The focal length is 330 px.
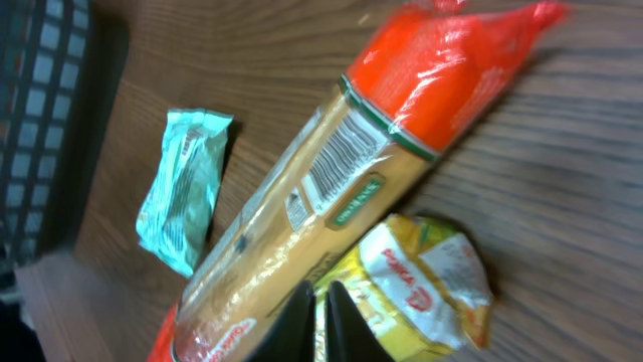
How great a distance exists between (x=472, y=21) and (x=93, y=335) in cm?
48.9

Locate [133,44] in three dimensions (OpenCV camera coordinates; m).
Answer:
(-0.223, -0.162, 0.388)

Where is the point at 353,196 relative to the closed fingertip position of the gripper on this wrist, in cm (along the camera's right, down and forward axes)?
(1.5, -2.8, 4.4)

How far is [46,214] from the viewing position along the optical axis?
0.40 meters

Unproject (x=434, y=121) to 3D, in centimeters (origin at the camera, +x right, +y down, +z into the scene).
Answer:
(4.5, -2.2, 12.5)

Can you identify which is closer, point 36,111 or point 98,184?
point 36,111

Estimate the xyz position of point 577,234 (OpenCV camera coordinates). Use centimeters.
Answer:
(10.7, 2.3, 13.3)

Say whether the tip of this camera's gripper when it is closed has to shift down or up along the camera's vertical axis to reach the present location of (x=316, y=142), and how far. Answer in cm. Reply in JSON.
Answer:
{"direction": "up", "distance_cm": 5.3}

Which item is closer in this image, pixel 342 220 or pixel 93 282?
pixel 342 220

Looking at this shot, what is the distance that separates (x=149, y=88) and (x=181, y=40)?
0.229 ft

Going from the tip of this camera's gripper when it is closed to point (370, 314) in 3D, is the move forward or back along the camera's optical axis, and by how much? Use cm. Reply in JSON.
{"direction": "forward", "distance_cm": 4.2}

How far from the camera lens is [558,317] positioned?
0.443 ft

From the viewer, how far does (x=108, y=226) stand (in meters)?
0.39

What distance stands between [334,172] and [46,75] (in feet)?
1.23

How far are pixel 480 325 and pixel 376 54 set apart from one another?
0.12m

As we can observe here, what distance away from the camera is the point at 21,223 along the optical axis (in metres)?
0.38

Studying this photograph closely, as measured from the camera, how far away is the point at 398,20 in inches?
5.35

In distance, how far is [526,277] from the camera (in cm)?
14.2

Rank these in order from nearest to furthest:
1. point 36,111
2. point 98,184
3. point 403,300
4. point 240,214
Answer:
point 403,300 → point 240,214 → point 36,111 → point 98,184

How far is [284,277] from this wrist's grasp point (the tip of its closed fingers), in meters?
0.07

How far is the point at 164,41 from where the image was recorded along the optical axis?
344 mm

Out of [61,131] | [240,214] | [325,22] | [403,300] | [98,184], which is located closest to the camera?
[403,300]

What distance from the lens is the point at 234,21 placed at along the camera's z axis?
27.7cm

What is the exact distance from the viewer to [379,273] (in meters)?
0.14

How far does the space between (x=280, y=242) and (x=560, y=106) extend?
0.14 m

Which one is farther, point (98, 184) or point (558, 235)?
point (98, 184)

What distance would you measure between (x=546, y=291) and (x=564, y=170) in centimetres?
5.2
